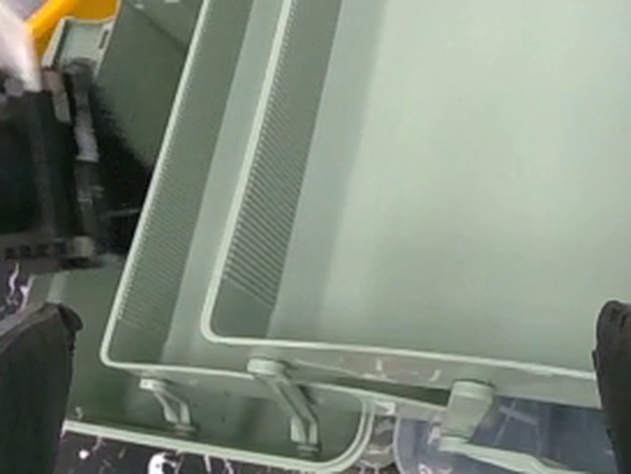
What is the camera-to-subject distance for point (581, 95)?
311 millimetres

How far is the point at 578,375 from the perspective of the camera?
0.798 ft

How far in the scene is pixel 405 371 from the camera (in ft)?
0.923

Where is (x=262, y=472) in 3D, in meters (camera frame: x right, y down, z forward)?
(-0.031, 0.140, 0.543)

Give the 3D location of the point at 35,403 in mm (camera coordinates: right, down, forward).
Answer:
(-40, 24, 133)

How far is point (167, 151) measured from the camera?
421 mm

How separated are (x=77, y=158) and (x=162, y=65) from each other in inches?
6.43

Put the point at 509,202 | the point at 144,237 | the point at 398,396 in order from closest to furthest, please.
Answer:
the point at 509,202 < the point at 398,396 < the point at 144,237

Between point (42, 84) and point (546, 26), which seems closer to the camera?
point (546, 26)

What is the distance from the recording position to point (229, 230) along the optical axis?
0.297 m

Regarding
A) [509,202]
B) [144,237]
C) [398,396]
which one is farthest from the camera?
[144,237]

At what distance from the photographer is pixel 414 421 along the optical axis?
1.258ft

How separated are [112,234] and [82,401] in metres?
0.116

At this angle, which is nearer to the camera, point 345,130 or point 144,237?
point 345,130

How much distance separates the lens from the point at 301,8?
1.102ft

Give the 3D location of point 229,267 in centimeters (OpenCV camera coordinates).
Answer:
(-2.8, 1.0, 29.5)

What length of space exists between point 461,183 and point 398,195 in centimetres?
2.3

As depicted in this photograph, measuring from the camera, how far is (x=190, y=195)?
0.433 m

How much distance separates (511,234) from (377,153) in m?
0.061

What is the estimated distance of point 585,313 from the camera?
0.284 m

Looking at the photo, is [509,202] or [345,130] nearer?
[509,202]

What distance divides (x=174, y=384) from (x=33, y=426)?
0.288 meters

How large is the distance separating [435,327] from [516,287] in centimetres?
3.0
